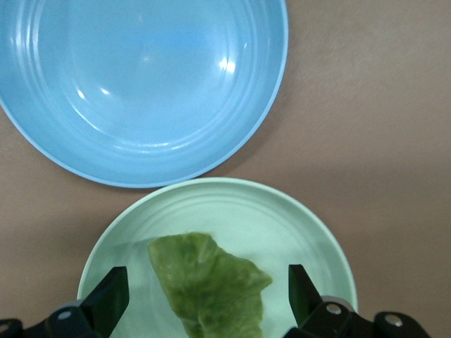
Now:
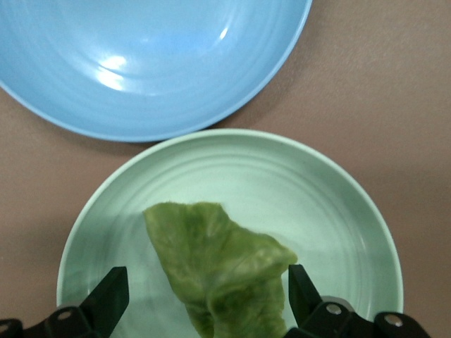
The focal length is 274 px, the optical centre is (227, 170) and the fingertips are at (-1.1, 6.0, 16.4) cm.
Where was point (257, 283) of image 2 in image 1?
[239, 300]
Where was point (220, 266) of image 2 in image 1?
[209, 287]
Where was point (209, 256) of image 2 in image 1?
[201, 278]
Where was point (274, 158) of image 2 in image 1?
[254, 197]
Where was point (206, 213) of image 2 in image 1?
[198, 242]
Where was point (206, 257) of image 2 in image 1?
[197, 279]
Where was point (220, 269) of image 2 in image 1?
[209, 289]
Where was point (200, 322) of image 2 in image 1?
[193, 332]
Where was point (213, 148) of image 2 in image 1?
[204, 190]
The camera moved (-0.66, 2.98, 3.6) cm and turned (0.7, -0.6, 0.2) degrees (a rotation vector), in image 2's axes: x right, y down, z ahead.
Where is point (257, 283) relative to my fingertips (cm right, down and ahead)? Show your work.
In image 1: (239, 300)
Lens distortion: small
Without the rotation = (239, 300) rotated by (-0.7, 0.6, -0.2) degrees = (242, 304)
Shift in y = 304 − 283 = 21 px
Pixels from centre = 304 − 170 = 134 px
Depth = (focal length × move down − pixels from centre × move ahead) / shift = (274 × 2.98 − 134 × 3.6) / 21 = (816.52 − 482.4) / 21 = 334.12 / 21 = 15.9 cm
Right of the camera = (x − centre x) × depth / focal length = (257 − 227) × 15.9 / 274 = 1.7 cm
Down from the camera = (y − centre y) × depth / focal length = (283 − 170) × 15.9 / 274 = 6.6 cm
From the fingertips = (right, down, depth) − fingertips = (1.7, 6.6, 15.9) − (-1.1, 6.0, 16.4) = (2.8, 0.6, -0.5) cm
Would closing now pinch that exact spot? maybe
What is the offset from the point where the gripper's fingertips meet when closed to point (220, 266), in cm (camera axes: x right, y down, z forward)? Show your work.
In image 1: (209, 287)
Lens distortion: small
Without the rotation = (209, 287) rotated by (-0.7, 0.6, -0.2) degrees = (212, 291)
Shift in y = 291 − 266 = 25 px
Pixels from centre = 291 − 170 = 121 px
Depth = (focal length × move down − pixels from centre × move ahead) / shift = (274 × 2.98 − 121 × 3.6) / 25 = (816.52 − 435.6) / 25 = 380.92 / 25 = 15.2 cm
Right of the camera = (x − centre x) × depth / focal length = (220 − 227) × 15.2 / 274 = -0.4 cm
Down from the camera = (y − centre y) × depth / focal length = (266 − 170) × 15.2 / 274 = 5.3 cm
From the fingertips = (right, down, depth) − fingertips = (-0.4, 5.3, 15.2) − (-1.1, 6.0, 16.4) = (0.7, -0.7, -1.2) cm
Would closing now pinch that exact spot? yes
